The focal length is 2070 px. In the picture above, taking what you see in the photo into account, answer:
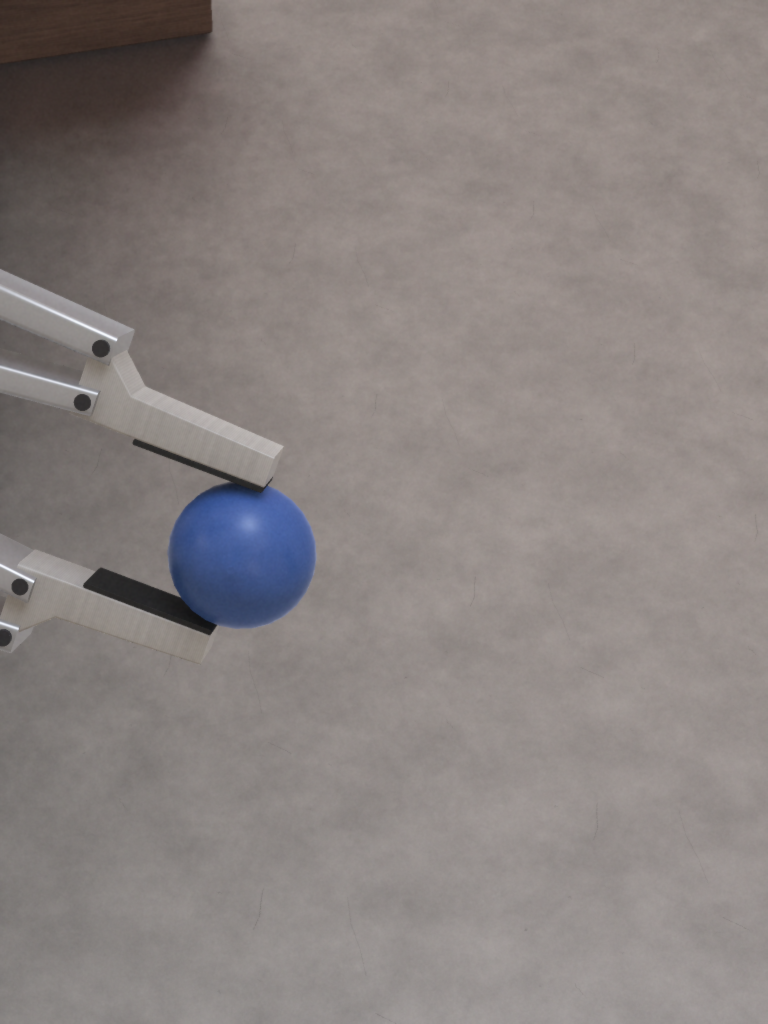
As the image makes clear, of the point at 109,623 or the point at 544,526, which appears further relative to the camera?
the point at 544,526

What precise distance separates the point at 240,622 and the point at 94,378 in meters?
0.075

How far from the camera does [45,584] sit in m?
0.551

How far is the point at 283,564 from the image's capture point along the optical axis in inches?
21.22

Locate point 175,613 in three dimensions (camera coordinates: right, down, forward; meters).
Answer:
(-0.056, 0.027, 0.552)

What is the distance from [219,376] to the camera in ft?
6.625

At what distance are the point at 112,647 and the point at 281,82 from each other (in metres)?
0.949

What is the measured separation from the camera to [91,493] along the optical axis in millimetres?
1886

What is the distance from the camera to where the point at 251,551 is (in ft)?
1.757

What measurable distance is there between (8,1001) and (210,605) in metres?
1.009

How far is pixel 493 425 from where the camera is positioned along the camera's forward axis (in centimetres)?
196.7

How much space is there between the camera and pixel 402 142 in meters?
2.349

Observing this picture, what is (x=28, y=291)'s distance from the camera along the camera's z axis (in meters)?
0.543

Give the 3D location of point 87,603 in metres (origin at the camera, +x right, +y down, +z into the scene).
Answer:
(-0.079, 0.024, 0.551)

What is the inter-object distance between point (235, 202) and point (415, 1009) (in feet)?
3.474

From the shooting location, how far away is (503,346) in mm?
2062

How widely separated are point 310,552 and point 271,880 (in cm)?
104.4

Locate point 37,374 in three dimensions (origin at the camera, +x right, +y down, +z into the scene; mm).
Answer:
(-90, -36, 538)

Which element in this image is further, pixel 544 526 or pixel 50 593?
pixel 544 526

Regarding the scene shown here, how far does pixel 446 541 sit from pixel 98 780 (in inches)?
15.72
